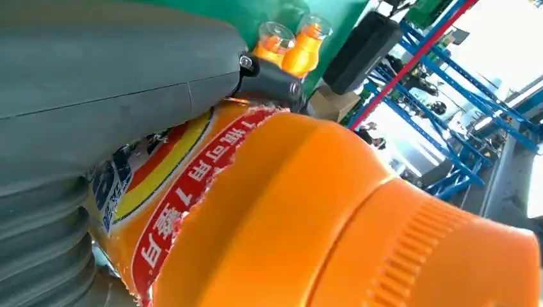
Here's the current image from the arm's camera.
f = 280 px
camera depth of the surface at (291,66) (centimeters) ... 55.3
the surface at (314,93) observed depth (centimeters) ... 104.3
true distance the surface at (314,93) to the surface at (291,66) (centimeters) ... 50.8
